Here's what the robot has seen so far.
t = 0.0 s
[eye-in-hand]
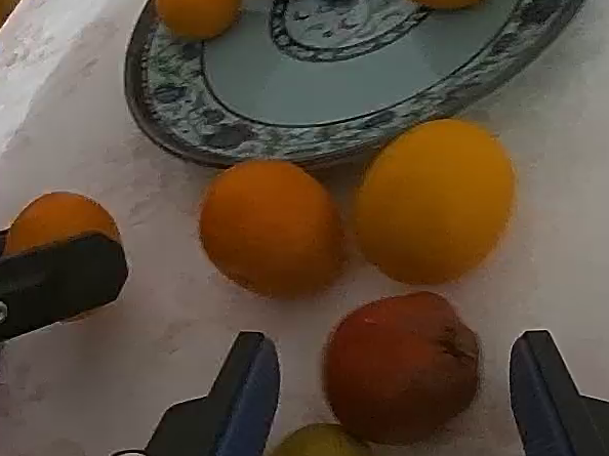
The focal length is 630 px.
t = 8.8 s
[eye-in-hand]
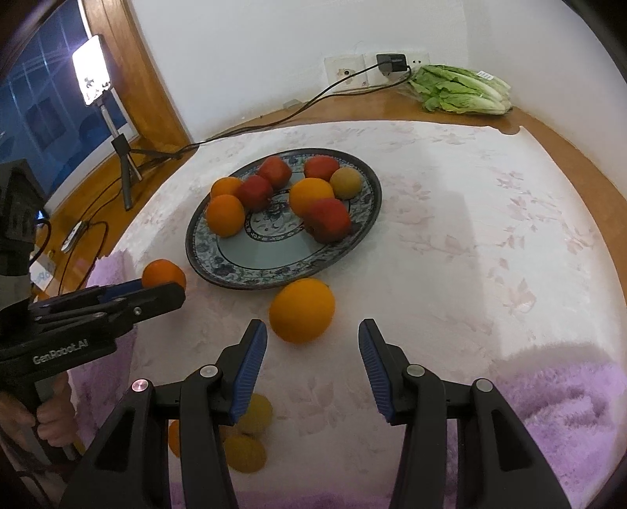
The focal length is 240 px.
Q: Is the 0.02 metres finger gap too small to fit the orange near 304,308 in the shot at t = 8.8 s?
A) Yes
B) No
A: A
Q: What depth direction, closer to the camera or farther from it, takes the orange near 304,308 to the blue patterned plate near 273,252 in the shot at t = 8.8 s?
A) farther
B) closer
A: A
